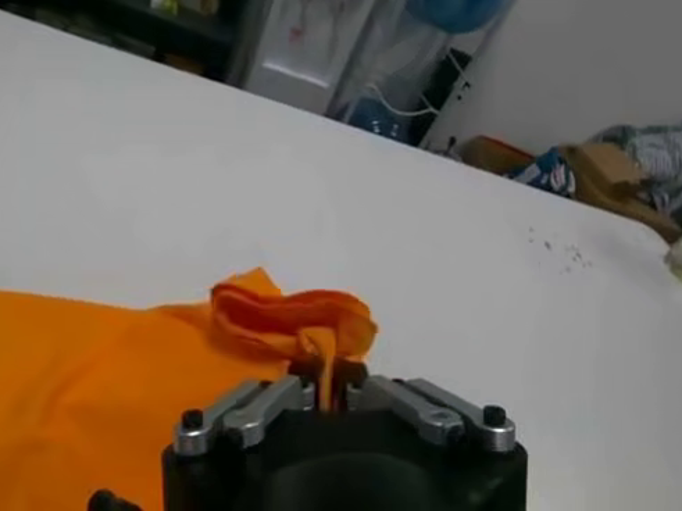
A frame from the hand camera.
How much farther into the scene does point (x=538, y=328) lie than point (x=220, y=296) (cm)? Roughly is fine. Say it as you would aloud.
Nineteen centimetres
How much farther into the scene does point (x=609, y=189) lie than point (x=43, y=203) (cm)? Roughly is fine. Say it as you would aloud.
One hundred seventy-four centimetres
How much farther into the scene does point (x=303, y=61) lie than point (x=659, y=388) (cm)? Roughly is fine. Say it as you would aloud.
One hundred two centimetres
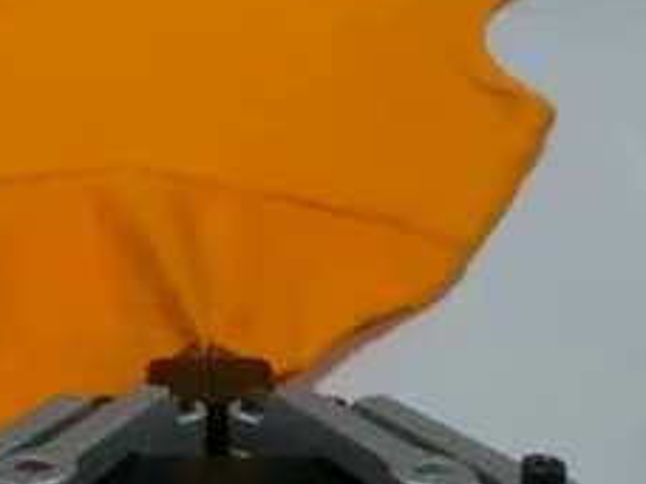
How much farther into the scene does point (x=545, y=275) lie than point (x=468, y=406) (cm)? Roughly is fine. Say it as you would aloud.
Five centimetres
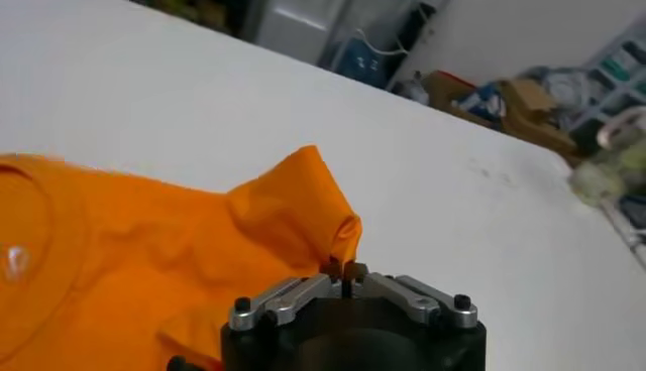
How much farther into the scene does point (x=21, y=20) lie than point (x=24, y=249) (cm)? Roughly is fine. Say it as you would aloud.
Eleven centimetres
